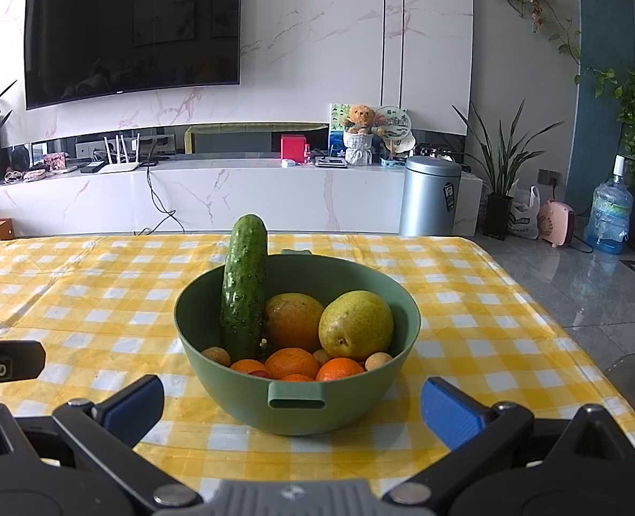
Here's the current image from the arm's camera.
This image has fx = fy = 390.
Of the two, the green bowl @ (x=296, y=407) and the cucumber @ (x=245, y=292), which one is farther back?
the cucumber
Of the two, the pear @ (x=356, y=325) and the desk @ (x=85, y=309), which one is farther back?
the desk
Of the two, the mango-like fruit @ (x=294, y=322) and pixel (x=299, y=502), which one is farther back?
the mango-like fruit @ (x=294, y=322)
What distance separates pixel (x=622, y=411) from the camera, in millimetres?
about 292 millimetres
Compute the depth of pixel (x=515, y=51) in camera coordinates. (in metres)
about 1.828 metres
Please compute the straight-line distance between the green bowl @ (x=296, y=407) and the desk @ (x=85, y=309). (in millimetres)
about 346 millimetres
